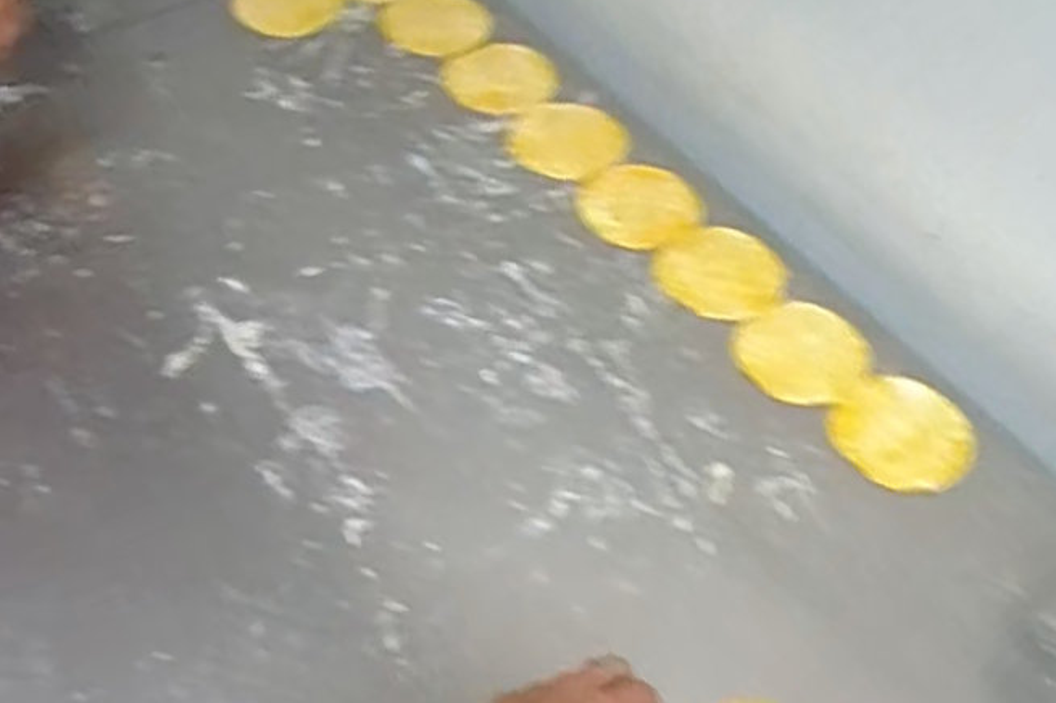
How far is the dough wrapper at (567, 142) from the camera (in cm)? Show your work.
Edge pixels: (508, 132), (629, 151)
Actual span ≈ 9.6 cm
Apparent span = √((629 − 508)² + (151 − 132)²) = 122 px
Focal length ≈ 1050 px
Depth = focal length × actual span ÷ apparent span = 1050 × 9.6 ÷ 122 = 82.6 cm
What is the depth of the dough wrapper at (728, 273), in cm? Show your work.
Edge pixels: (652, 273), (788, 273)
Actual span ≈ 9.8 cm
Apparent span = 788 − 652 = 136 px
Depth = focal length × actual span ÷ apparent span = 1050 × 9.8 ÷ 136 = 75.7 cm
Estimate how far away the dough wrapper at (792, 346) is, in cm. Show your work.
Edge pixels: (730, 351), (871, 351)
Actual span ≈ 9.6 cm
Apparent span = 871 − 730 = 141 px
Depth = focal length × actual span ÷ apparent span = 1050 × 9.6 ÷ 141 = 71.5 cm
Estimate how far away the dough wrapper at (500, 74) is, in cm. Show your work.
Edge pixels: (440, 77), (559, 77)
Actual span ≈ 9.7 cm
Apparent span = 559 − 440 = 119 px
Depth = focal length × actual span ÷ apparent span = 1050 × 9.7 ÷ 119 = 85.6 cm
